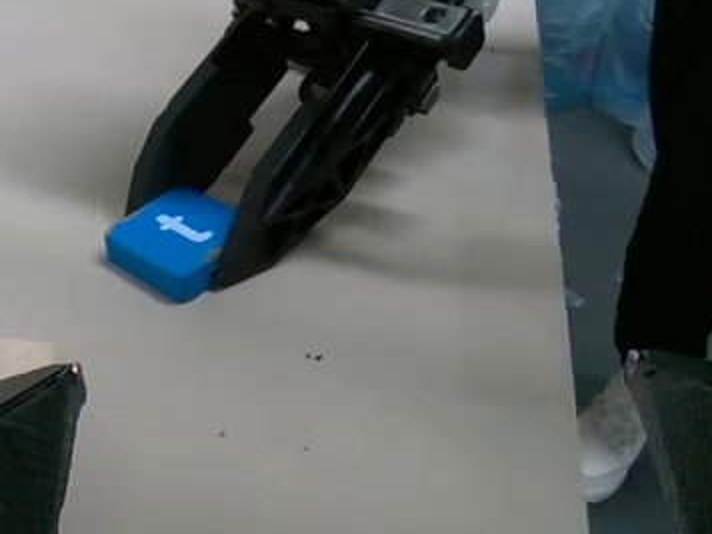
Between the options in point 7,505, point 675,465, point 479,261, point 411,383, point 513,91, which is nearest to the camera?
point 7,505

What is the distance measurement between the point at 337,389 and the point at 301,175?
57mm

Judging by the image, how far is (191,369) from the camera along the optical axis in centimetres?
18.6

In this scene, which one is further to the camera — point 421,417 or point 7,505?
point 421,417

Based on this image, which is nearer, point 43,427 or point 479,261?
point 43,427

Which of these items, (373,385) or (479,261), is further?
(479,261)

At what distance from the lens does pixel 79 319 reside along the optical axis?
195 mm

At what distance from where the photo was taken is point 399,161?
271mm

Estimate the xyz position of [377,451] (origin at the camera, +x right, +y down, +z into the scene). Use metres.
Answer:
(0.004, 0.041, 0.174)

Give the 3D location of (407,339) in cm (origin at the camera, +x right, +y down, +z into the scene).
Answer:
(1.3, 1.9, 20.5)

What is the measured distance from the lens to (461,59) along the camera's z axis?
0.212 m

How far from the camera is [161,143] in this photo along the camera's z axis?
222 mm

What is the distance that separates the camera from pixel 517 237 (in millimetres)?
246

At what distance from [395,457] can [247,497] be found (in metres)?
0.035

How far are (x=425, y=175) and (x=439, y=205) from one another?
0.055 ft

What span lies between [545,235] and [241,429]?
121 mm

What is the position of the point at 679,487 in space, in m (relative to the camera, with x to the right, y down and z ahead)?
(0.038, 0.026, 0.092)

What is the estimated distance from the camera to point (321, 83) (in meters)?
0.238

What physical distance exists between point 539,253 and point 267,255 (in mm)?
83

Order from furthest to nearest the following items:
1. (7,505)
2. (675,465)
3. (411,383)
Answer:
(411,383), (675,465), (7,505)

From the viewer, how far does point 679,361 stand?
0.100 meters

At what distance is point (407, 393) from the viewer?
0.190 meters

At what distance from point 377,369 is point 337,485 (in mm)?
38
